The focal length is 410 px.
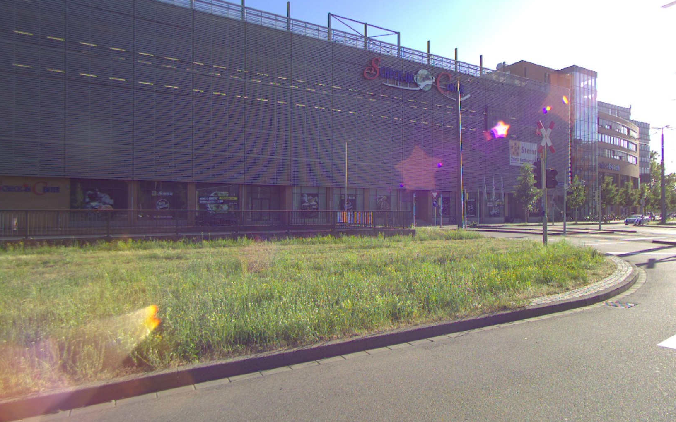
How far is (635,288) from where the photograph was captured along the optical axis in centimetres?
787

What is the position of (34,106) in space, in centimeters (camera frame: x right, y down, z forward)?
(-2635, -875, 3681)

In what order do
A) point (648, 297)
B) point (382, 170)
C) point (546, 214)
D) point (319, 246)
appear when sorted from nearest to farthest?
point (648, 297) → point (319, 246) → point (382, 170) → point (546, 214)

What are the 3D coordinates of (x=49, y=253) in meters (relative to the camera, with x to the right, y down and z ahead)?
(-8.97, 1.28, 13.24)

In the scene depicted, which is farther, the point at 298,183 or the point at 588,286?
the point at 298,183

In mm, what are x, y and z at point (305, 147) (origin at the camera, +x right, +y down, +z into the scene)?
(-3836, -7229, 48462)

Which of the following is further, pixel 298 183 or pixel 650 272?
pixel 298 183

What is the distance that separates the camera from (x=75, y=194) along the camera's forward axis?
128ft

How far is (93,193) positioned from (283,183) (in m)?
18.7

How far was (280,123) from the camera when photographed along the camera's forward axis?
4756 centimetres

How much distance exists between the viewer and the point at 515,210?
2678 inches

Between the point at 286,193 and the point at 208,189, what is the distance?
28.5 ft

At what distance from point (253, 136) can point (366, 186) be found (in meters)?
15.9

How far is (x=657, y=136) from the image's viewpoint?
5071cm

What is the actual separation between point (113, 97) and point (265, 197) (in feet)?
59.2

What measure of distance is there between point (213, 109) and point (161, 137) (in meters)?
5.93

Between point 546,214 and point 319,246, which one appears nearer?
point 319,246

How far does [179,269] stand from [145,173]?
116 feet

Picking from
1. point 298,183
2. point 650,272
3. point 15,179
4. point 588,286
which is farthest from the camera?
point 298,183

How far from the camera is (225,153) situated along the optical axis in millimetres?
44318

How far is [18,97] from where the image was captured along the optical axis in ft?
119

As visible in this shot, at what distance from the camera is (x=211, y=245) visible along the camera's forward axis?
54.7 ft

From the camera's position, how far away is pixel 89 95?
38.6 meters
